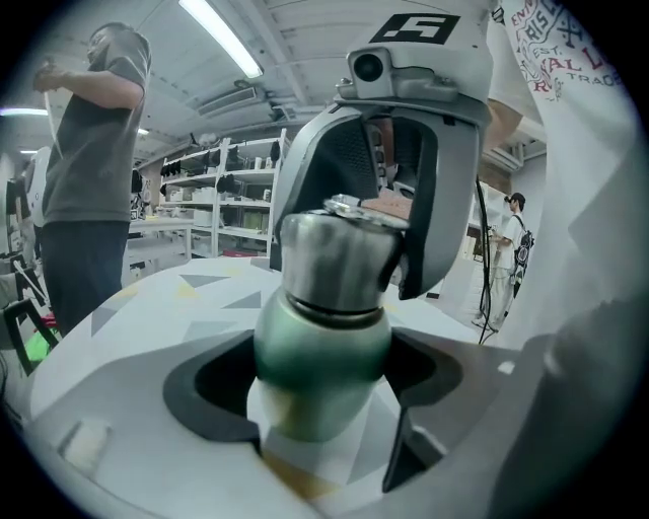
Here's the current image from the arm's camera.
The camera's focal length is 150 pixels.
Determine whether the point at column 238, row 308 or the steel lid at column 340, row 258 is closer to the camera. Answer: the steel lid at column 340, row 258
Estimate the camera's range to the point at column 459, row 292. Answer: around 178.3cm
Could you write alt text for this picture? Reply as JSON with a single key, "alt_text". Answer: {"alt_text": "Fisheye view of robotic grippers around a green bottle with a metallic top on a table with a geometric pattern, with people and white shelves in the background."}
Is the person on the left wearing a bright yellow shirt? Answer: No, it's dark grey.
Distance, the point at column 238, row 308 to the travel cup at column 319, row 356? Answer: around 17.7cm
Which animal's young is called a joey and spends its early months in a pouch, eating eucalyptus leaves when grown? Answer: That's the koala, a marsupial from Australia.
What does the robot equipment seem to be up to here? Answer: Gripping or twisting a bottle's cap
